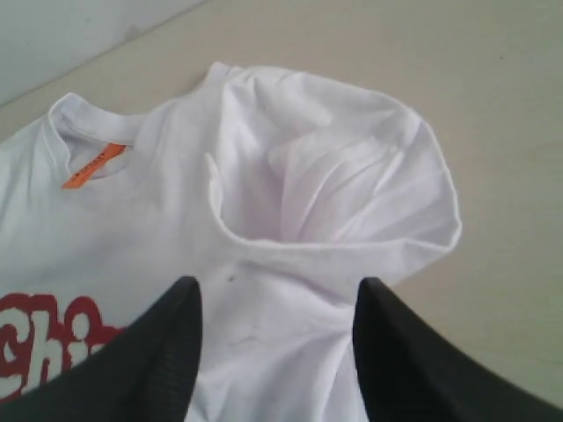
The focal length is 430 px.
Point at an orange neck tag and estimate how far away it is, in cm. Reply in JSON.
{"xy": [92, 165], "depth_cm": 32.5}
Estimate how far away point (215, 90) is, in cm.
25.4
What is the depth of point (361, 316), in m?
0.111
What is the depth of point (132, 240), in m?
0.301
